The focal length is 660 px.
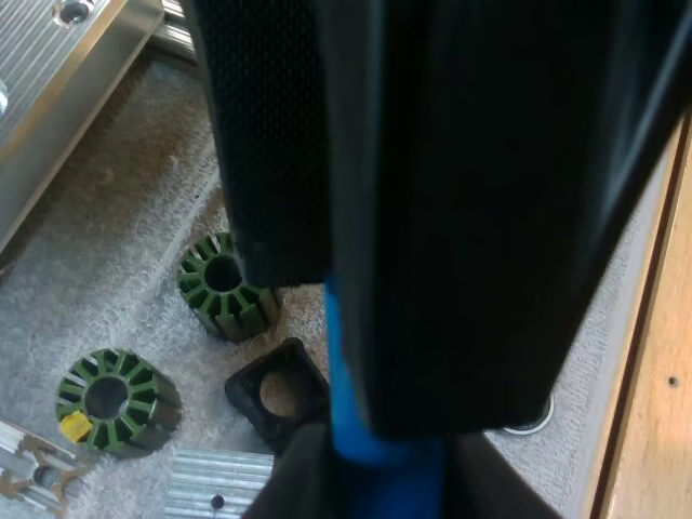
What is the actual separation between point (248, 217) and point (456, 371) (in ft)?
0.09

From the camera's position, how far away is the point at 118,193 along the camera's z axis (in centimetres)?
33.8

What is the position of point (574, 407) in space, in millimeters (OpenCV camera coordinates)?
(97, 61, 300)

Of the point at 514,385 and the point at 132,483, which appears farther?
the point at 132,483

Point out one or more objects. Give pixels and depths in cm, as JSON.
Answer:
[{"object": "bright blue cylinder", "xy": [380, 480], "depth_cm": 8.1}]

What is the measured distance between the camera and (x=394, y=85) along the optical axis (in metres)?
0.04

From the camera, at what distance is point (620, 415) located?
301mm

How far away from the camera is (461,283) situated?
55 millimetres

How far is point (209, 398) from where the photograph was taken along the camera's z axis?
30.0 centimetres

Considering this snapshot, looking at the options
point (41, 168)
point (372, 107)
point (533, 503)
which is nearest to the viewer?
point (372, 107)

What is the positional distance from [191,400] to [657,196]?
25.2 cm

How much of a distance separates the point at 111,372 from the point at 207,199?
0.352ft

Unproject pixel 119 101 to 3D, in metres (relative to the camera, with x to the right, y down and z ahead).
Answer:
(-0.130, -0.092, 0.358)

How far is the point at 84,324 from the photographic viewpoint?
1.026 ft

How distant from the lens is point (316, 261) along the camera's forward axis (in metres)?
0.07

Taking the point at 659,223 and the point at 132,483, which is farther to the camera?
the point at 659,223

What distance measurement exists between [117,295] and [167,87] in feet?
0.40

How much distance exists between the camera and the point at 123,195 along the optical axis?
338 mm
